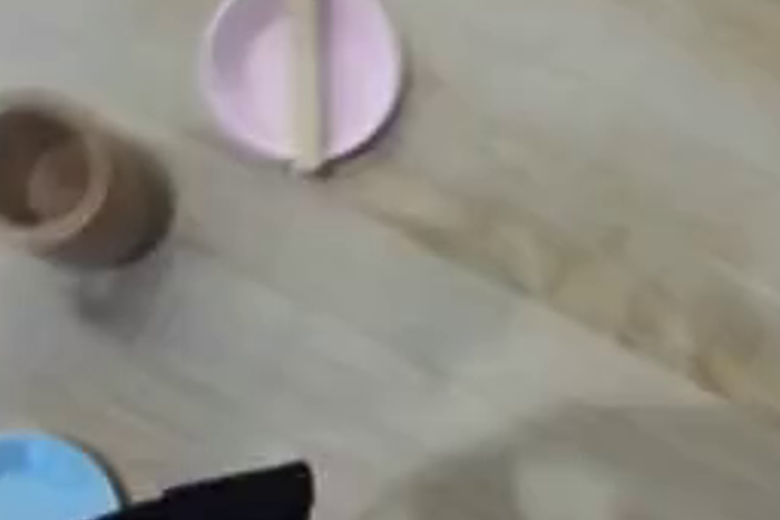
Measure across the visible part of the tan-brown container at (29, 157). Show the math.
Actual size ~ 5.4 cm
Edges: (26, 250), (93, 116)
Size in pixels = sqrt((93 - 26)**2 + (250 - 116)**2) = 150 px
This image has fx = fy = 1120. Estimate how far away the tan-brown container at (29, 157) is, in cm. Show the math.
Depth = focal length * actual size / size in pixels = 1120 * 5.4 / 150 = 40.3 cm
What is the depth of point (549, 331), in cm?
46.7
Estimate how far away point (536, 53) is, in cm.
47.2
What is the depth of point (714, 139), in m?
0.48
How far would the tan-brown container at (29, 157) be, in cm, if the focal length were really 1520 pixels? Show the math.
Depth = focal length * actual size / size in pixels = 1520 * 5.4 / 150 = 54.7 cm
